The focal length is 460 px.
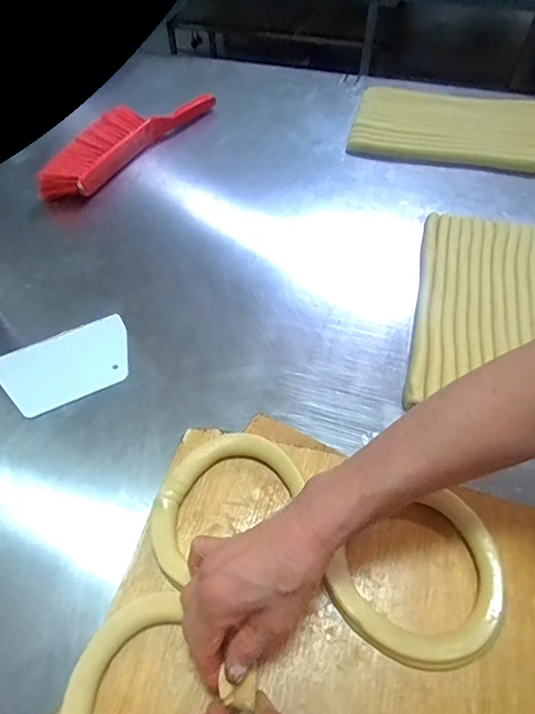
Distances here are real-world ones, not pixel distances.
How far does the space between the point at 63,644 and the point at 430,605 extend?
0.989ft

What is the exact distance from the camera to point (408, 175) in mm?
772

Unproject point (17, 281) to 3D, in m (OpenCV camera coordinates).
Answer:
(-0.346, -0.105, 0.629)

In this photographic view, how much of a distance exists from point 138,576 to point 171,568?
0.031 meters

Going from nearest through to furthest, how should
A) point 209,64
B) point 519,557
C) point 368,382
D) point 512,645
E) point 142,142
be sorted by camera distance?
point 512,645 → point 519,557 → point 368,382 → point 142,142 → point 209,64

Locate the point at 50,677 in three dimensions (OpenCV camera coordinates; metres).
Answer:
(-0.171, 0.251, 0.367)

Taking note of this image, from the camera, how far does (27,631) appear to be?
0.385 metres

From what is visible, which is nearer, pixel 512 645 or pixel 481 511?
pixel 512 645

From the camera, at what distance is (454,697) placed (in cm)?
35.2

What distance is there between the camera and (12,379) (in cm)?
52.0

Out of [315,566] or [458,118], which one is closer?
[315,566]

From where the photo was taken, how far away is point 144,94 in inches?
37.82

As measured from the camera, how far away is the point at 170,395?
51.6cm

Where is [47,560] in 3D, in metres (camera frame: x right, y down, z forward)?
(-0.198, 0.182, 0.417)

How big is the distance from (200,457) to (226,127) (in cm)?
67.9

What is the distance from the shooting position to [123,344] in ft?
1.829

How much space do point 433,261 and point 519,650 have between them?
0.432 metres

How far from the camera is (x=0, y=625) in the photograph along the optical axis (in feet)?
1.267

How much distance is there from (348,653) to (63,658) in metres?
0.227

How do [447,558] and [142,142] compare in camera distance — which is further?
[142,142]

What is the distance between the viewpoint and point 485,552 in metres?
0.397

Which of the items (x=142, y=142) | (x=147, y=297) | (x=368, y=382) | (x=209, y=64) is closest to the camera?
(x=368, y=382)

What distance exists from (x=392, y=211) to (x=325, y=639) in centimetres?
59.4
